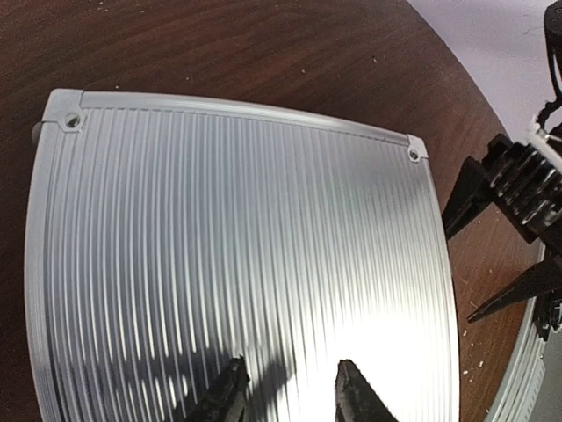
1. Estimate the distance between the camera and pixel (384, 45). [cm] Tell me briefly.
Roughly 30.1 cm from the viewpoint.
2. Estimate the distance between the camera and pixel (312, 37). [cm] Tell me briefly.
Roughly 24.9 cm from the viewpoint.
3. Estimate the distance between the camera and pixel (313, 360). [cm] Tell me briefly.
Roughly 11.0 cm from the viewpoint.
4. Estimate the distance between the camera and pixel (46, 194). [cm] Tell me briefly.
Roughly 8.5 cm from the viewpoint.
